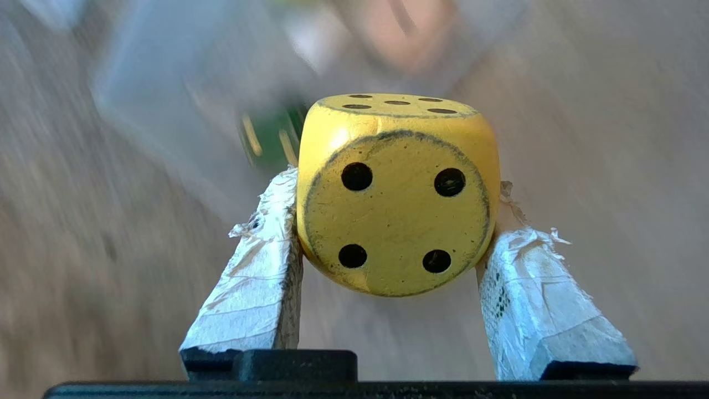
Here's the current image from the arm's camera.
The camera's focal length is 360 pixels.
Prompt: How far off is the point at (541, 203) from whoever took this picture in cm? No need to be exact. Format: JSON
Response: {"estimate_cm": 30}

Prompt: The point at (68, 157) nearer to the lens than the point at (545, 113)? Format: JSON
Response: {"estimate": false}

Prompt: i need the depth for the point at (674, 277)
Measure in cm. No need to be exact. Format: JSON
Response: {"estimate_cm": 30}

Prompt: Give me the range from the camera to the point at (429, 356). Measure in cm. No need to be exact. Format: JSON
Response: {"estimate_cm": 38}

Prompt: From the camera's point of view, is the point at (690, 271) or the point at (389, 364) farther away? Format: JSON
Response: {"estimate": "point at (389, 364)"}

